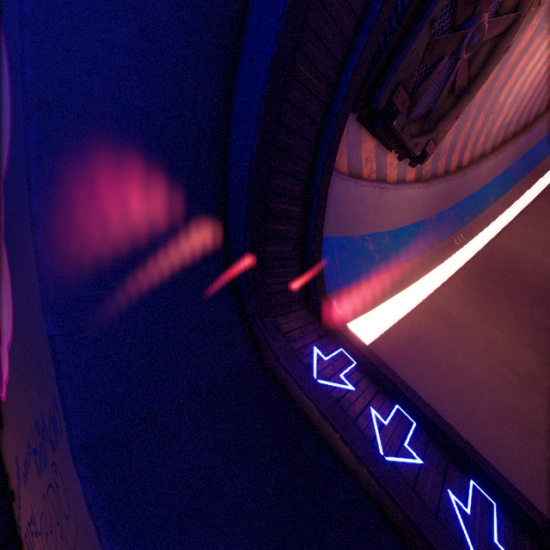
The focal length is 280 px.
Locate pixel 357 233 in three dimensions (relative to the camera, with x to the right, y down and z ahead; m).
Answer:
(2.68, -1.36, 8.98)

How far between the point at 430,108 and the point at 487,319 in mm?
8730

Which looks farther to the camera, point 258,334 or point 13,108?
point 258,334

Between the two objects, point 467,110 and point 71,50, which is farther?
point 467,110

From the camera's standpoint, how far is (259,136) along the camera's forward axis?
4.20 metres

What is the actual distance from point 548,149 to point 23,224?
1296 inches

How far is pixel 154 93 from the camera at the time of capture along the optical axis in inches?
140

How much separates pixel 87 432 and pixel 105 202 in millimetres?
2455

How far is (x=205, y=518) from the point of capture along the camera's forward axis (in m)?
2.50

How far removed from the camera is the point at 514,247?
56.5ft

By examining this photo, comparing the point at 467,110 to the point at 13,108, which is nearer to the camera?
the point at 13,108

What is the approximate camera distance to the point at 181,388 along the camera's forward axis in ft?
11.0

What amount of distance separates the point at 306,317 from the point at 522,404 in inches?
304

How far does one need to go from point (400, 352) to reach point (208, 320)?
6121 millimetres

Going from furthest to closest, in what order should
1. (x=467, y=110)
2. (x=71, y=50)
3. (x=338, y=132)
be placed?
(x=467, y=110) > (x=338, y=132) > (x=71, y=50)

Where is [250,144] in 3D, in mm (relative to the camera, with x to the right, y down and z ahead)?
(-380, -2021, 4270)

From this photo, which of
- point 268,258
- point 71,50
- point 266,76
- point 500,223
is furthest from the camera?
point 500,223

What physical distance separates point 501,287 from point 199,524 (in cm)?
1699

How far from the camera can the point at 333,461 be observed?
3600mm

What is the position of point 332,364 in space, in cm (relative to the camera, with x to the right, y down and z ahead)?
(107, 169, 517)

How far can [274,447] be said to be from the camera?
3.37 meters

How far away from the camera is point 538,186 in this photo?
859 inches

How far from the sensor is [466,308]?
11.8 metres
